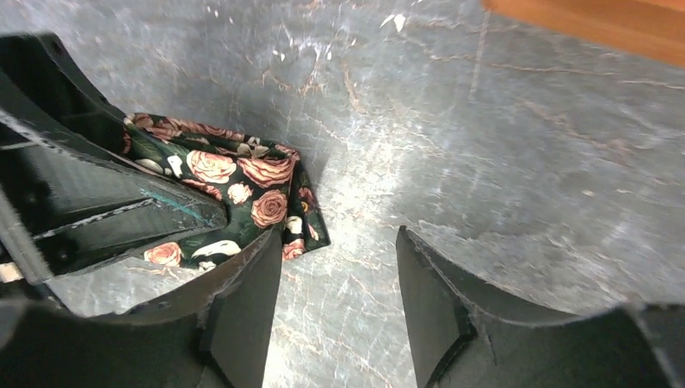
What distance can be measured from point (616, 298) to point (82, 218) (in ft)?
0.790

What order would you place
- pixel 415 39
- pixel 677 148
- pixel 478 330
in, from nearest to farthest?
pixel 478 330 → pixel 677 148 → pixel 415 39

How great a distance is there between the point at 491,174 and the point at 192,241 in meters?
0.155

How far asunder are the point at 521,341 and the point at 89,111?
217mm

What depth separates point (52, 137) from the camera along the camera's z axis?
149 mm

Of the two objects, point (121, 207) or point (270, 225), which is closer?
point (121, 207)

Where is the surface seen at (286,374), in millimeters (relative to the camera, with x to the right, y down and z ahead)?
(-36, 117, 239)

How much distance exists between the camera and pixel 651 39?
0.134m

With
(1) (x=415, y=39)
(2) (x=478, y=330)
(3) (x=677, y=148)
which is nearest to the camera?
(2) (x=478, y=330)

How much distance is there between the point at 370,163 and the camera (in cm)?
20.4

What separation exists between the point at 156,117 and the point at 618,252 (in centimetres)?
23.1

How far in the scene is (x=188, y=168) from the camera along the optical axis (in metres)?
0.177

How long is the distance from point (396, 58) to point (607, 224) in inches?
4.96

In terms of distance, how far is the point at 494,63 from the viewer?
6.87 inches

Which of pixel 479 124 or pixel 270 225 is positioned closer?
pixel 479 124

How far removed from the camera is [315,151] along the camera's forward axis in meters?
0.218

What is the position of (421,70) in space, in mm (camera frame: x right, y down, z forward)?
(40, -63, 189)

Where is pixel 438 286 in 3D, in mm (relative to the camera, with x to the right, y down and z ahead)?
(23, 22, 90)

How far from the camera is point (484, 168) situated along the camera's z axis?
18.0cm

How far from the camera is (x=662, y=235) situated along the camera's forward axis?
0.153 meters

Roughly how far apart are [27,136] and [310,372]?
190mm

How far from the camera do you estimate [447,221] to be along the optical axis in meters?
0.189

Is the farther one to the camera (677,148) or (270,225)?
(270,225)
